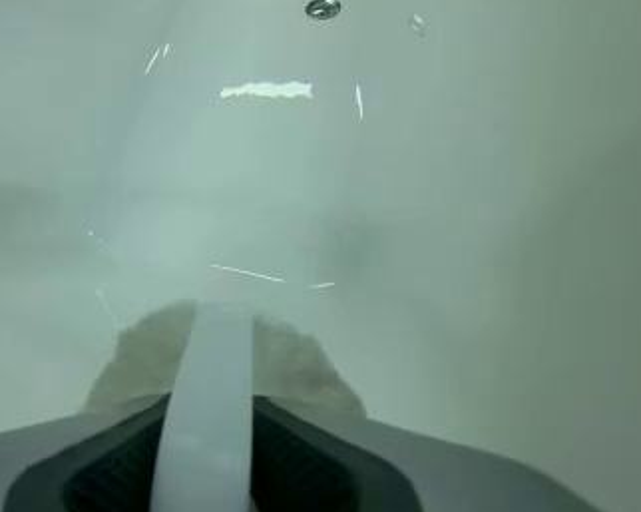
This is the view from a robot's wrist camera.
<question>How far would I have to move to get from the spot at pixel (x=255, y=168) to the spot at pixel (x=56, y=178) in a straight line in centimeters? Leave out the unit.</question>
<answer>34.0</answer>
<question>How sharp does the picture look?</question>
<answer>Rather soft and slightly blurry</answer>
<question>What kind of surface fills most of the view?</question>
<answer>A smooth, glossy, pale basin-like surface</answer>
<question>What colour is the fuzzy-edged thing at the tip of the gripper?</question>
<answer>It is a greyish beige.</answer>
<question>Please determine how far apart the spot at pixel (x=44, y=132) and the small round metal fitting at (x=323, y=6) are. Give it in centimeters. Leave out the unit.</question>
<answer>55.5</answer>
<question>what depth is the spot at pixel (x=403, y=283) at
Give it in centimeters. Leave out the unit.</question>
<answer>39.5</answer>
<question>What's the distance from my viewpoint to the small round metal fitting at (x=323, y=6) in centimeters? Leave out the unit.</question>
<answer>48.9</answer>
